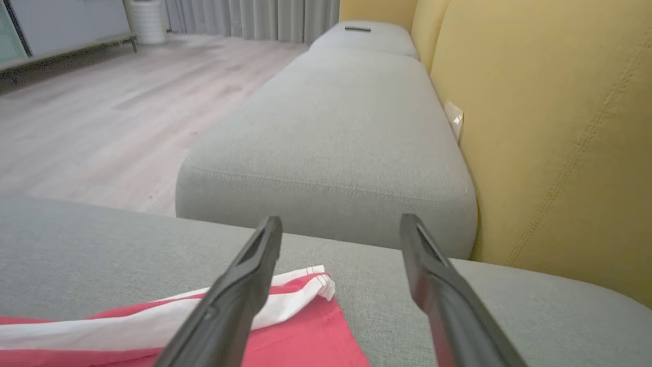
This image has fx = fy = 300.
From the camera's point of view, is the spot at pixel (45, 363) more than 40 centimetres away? No
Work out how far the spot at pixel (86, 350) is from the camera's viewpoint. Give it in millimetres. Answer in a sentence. Measured from the camera, the spot at pixel (86, 350) is 176 millimetres away.
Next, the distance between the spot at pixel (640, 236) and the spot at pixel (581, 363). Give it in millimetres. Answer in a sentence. The real-world distance between the spot at pixel (640, 236) and the spot at pixel (581, 363) is approximately 263 millimetres.
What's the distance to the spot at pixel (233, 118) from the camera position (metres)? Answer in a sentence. The distance between the lens and the spot at pixel (233, 118) is 0.648 metres.
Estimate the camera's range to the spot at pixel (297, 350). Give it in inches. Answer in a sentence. The estimated depth of the spot at pixel (297, 350) from the camera is 8.1 inches.
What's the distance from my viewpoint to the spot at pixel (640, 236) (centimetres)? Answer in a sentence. The spot at pixel (640, 236) lies at roughly 36.2 centimetres from the camera.
